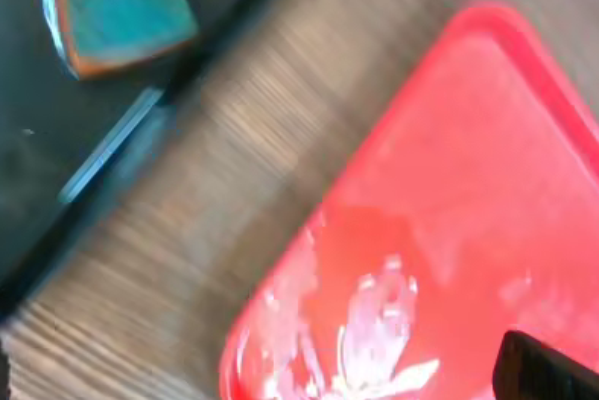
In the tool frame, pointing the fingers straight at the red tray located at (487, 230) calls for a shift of 157 millimeters right and 97 millimeters down.
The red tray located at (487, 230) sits 278 millimeters from the gripper's fingertips.
